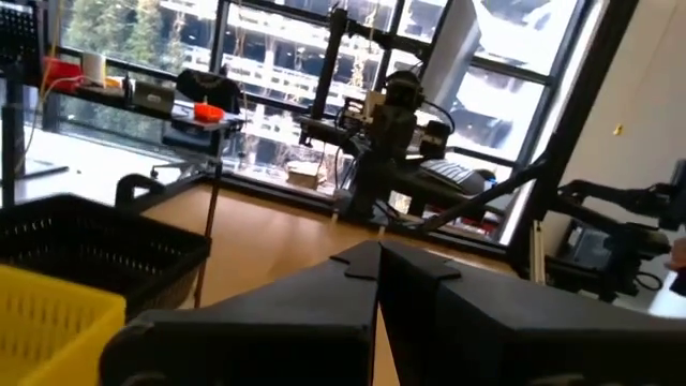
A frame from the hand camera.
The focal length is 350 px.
Q1. What's the camera's distance to the spot at pixel 144,224?
A: 350 millimeters B: 186 millimeters
A1. A

Q2. From the camera's point of view, which is nearer: the spot at pixel 108,316 or the spot at pixel 516,257?
A: the spot at pixel 108,316 B: the spot at pixel 516,257
A2. A

Q3. please estimate depth for the spot at pixel 168,71
A: 694 millimeters B: 2917 millimeters C: 5978 millimeters D: 1423 millimeters
A3. B

Q4. Say whether the spot at pixel 385,114 is located less than 1000 millimeters from the camera that shot this.
A: Yes B: No
A4. A

Q5. Does the gap between the lens and the spot at pixel 263,41 exceed 2100 millimeters?
A: No B: Yes
A5. B

Q6. What's the camera's distance to the spot at pixel 319,49?
A: 2751 millimeters B: 1709 millimeters
A6. A

